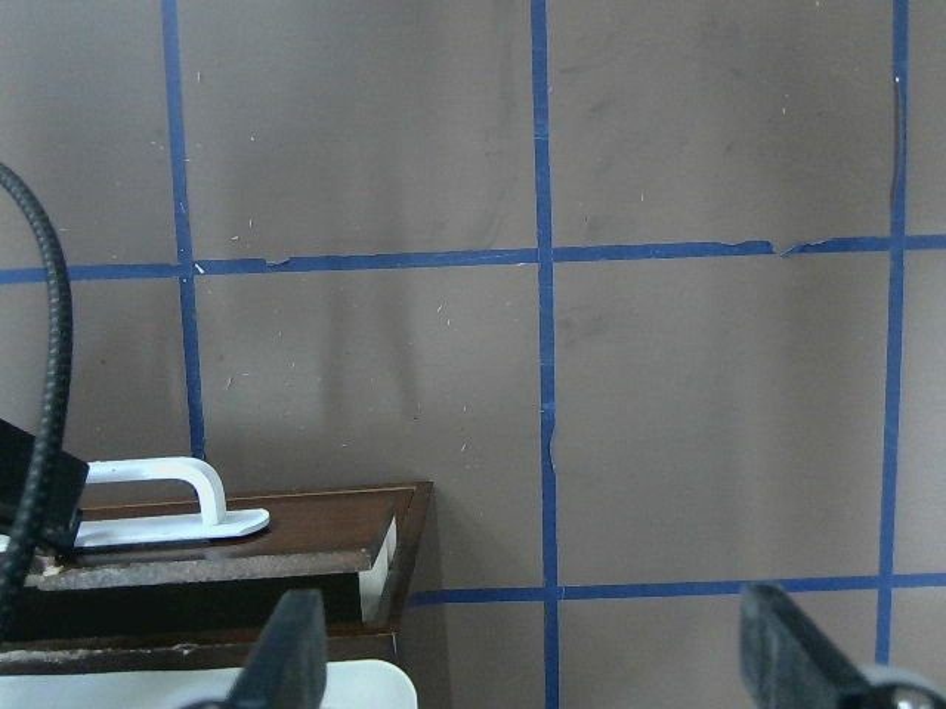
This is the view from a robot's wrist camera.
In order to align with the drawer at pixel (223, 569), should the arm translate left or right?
left
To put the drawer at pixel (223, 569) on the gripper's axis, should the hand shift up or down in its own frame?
down
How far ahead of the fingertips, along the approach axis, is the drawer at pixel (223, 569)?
140 mm
